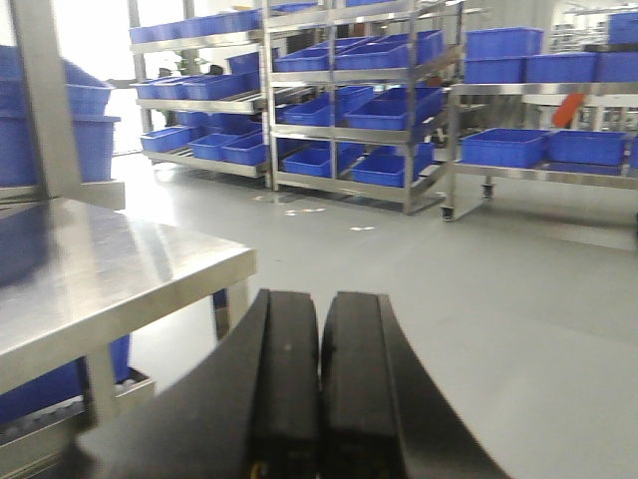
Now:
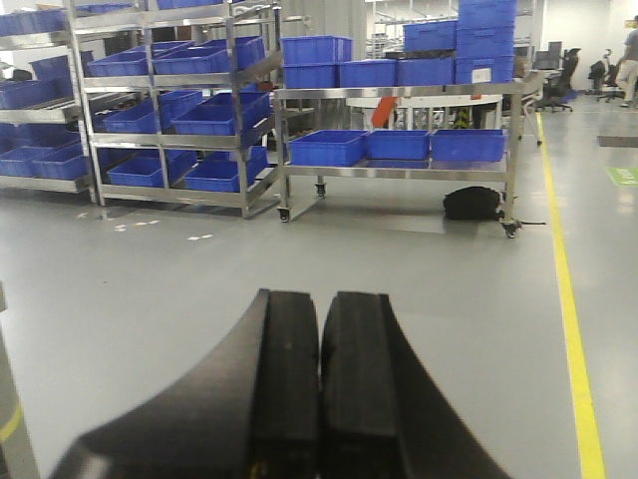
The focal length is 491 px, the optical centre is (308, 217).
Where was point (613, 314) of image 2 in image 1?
out of view
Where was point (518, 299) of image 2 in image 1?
out of view
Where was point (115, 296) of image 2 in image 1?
[281, 266]
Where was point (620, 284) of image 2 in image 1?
out of view
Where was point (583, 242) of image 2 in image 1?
out of view
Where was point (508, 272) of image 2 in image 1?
out of view
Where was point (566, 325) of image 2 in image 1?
out of view
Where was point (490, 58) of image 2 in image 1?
out of view
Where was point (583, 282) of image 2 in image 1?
out of view
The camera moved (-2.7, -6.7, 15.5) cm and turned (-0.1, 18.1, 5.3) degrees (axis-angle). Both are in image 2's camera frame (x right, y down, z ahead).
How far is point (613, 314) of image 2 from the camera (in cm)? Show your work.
Same point in image 1: out of view, so can't triangulate
Estimated depth ≈ 203.1 cm
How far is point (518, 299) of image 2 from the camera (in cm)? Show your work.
Same point in image 1: out of view, so can't triangulate
Estimated depth ≈ 213.3 cm
